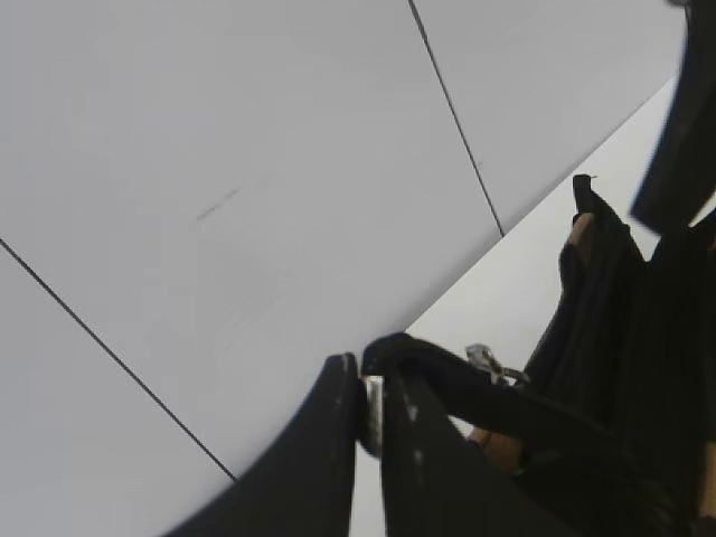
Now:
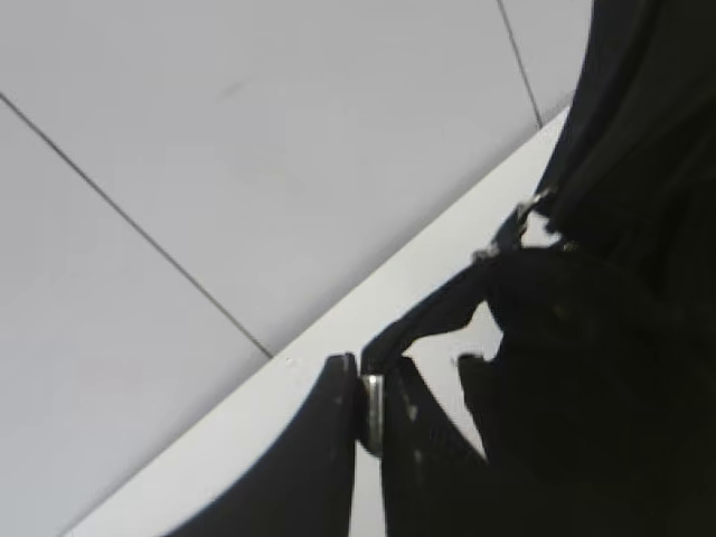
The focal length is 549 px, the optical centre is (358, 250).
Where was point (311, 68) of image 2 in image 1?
[284, 199]
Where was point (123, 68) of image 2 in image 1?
[106, 206]
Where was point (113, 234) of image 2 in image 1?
[85, 363]
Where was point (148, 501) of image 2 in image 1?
out of view
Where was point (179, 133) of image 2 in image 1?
[156, 263]
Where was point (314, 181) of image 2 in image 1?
[288, 302]
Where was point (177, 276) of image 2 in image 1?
[148, 403]
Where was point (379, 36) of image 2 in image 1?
[347, 169]
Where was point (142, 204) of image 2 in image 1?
[116, 332]
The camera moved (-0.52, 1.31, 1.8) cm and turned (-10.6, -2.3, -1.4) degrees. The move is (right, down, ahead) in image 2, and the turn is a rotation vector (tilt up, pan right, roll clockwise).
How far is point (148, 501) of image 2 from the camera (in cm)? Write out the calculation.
Match in image 1: out of view, so can't triangulate
Estimated depth ~ 45.9 cm
